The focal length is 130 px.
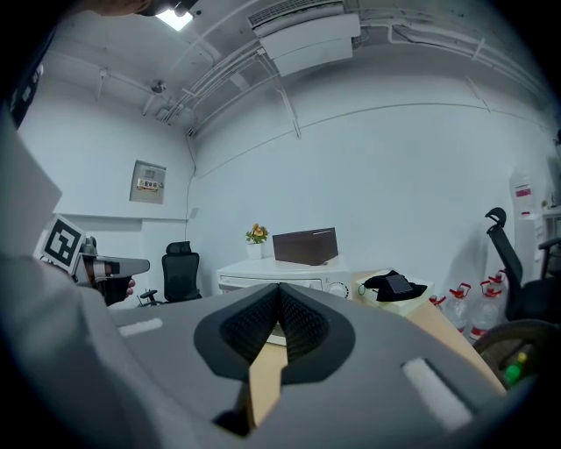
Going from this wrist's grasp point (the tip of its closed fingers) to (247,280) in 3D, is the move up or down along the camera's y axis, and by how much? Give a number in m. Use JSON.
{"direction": "down", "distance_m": 0.128}

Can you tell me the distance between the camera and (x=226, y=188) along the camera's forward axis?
1.535 meters

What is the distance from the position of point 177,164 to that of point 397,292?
2.641 metres

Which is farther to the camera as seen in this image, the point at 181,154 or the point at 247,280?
the point at 181,154

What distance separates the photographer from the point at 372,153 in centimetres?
91.0

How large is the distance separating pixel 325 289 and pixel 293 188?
1000 mm

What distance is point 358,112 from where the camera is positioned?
3.114ft

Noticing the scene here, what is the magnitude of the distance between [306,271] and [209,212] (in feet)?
5.581

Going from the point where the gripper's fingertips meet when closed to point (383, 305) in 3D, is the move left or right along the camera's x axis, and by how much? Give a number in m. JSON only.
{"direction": "right", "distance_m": 0.414}

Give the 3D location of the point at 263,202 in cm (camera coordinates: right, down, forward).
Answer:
(-18.3, -17.5, 130.6)

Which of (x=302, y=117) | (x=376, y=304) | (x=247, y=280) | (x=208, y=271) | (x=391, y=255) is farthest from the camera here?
(x=208, y=271)

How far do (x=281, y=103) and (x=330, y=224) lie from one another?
149.8 cm

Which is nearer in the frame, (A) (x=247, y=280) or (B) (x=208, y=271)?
(A) (x=247, y=280)

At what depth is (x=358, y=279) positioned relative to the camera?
700 millimetres

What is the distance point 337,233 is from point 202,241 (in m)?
1.719

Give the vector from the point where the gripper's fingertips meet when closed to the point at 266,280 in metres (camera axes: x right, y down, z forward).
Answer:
(-0.034, 0.115, 0.242)

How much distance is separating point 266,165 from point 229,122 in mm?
1067

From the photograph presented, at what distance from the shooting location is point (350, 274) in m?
0.276

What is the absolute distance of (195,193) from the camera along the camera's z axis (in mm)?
1809

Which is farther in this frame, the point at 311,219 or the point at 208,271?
the point at 208,271

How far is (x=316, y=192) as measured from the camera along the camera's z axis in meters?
1.099

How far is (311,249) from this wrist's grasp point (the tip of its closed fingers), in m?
0.270

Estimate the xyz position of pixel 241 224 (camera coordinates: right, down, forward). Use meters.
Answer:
(-0.439, 0.047, 1.412)

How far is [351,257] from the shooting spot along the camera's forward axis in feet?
3.149

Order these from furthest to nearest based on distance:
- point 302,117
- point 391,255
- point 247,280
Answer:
point 302,117, point 391,255, point 247,280

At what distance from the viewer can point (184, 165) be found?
173.0 cm

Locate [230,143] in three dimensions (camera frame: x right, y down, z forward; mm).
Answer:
(-671, -1009, 1554)
